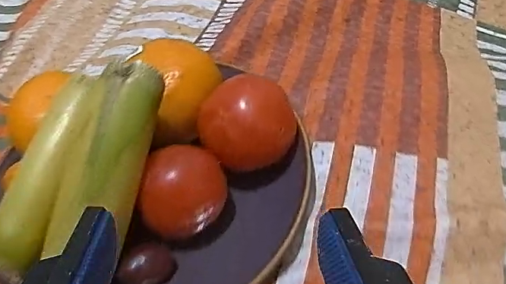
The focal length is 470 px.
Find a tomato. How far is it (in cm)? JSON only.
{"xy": [246, 121], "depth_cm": 22.6}
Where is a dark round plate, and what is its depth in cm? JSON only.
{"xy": [237, 255], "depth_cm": 21.1}
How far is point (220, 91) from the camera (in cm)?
23.6
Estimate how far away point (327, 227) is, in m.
0.108
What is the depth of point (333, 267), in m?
0.099
